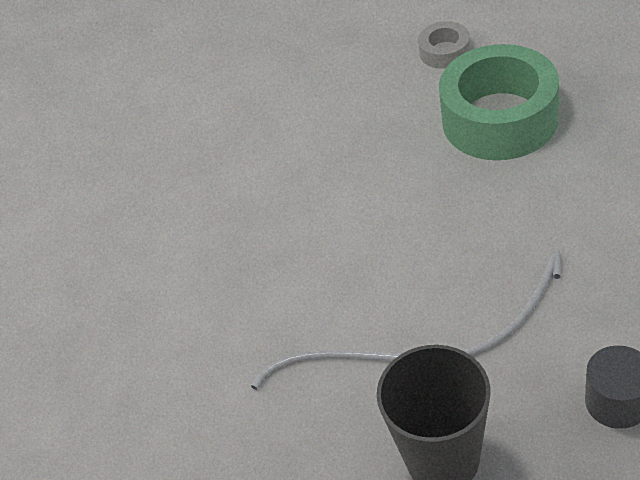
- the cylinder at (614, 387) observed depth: 79.6 cm.
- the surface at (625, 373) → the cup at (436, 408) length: 14.3 cm.
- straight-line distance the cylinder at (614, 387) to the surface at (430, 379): 13.6 cm.
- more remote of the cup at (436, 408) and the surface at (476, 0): The surface at (476, 0).
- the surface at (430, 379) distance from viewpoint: 79.9 cm.
